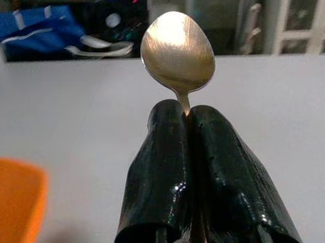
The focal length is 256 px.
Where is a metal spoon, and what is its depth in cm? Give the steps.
Location: (178, 61)
Opposite edges: (150, 25), (207, 84)
Size in pixels = √((207 − 150)² + (84 − 25)²) = 82 px
True size ≈ 4.1 cm
Distance from the camera = focal length × true size / size in pixels = 256 × 4.1 / 82 = 12.8 cm
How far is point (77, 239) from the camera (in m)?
0.214
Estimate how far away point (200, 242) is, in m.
0.069
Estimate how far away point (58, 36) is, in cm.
76.3
